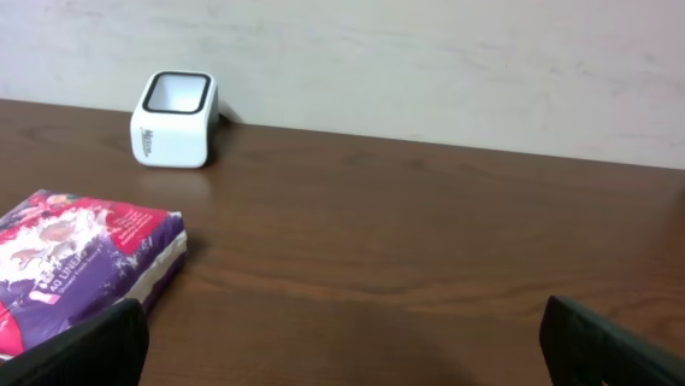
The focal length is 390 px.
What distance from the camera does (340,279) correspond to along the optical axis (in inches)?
13.37

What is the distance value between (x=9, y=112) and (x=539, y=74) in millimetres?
780

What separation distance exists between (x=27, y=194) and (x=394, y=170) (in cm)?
41.9

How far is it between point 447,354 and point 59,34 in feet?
2.116

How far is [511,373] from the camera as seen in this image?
0.895 ft

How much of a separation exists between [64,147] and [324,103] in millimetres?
354

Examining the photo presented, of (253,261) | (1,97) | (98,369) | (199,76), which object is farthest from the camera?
(1,97)

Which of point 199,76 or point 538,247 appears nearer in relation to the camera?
point 538,247

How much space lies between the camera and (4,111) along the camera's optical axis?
22.83 inches

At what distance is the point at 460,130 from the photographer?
0.594 m

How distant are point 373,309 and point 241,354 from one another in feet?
0.349

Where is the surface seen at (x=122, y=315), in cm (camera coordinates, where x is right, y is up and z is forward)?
(-4.8, -2.7, 8.4)

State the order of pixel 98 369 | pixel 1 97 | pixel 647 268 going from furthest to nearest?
pixel 1 97 > pixel 647 268 > pixel 98 369

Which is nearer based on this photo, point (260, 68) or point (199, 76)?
point (199, 76)

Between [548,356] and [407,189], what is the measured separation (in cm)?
38.6

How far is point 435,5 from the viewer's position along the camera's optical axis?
0.507 metres

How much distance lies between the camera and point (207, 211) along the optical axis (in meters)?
0.408

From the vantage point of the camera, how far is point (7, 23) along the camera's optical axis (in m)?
0.543

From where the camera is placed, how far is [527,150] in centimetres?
60.5

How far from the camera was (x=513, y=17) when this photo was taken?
1.672ft

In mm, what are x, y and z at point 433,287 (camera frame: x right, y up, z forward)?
(80, -82, 340)

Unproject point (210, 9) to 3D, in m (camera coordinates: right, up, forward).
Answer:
(-0.178, 0.247, 0.522)

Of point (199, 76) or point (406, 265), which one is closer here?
point (406, 265)
